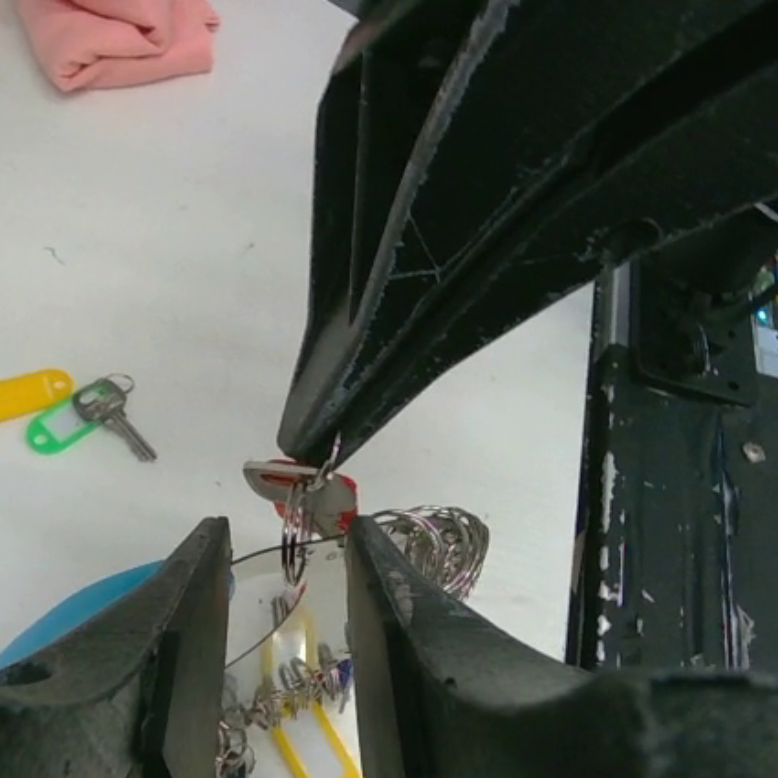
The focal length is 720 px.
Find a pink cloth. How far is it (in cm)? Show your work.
Position in the image: (92, 44)
Endpoints: (33, 45), (211, 45)
Size in pixels = 211 − 33 = 178 px
True size ≈ 11.8 cm
Distance from the camera = focal length × true size / size in pixels = 720 × 11.8 / 178 = 47.7 cm
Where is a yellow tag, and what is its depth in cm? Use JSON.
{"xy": [22, 394], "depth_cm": 34.7}
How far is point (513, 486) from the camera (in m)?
0.35
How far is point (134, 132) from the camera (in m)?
0.46
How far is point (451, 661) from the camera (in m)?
0.08
